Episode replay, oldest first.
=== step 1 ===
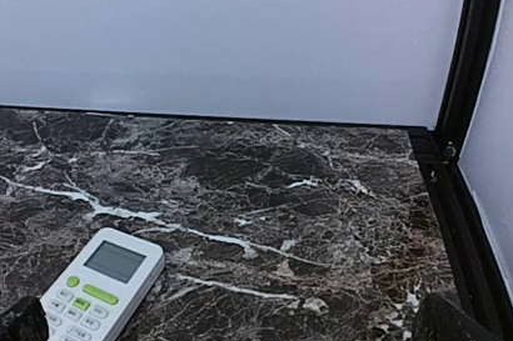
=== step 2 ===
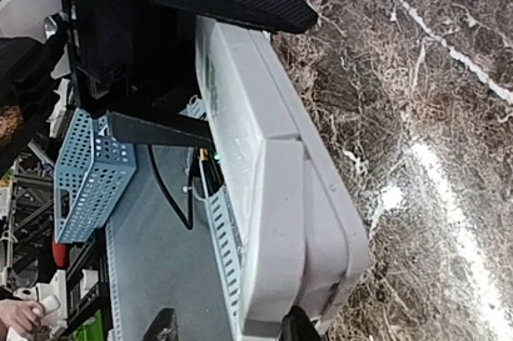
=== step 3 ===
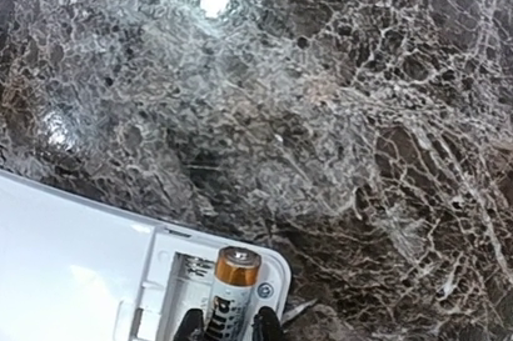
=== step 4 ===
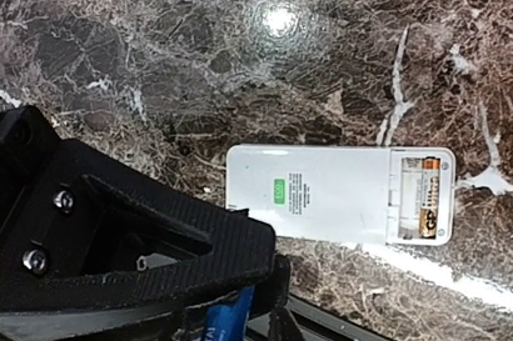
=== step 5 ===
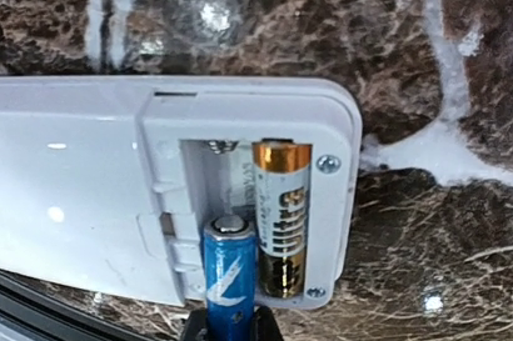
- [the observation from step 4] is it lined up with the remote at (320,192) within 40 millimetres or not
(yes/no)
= No
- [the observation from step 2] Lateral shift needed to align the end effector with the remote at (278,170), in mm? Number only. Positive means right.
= 11
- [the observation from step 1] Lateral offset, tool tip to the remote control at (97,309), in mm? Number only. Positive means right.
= -83
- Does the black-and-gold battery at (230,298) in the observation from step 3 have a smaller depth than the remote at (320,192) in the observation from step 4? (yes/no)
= Yes
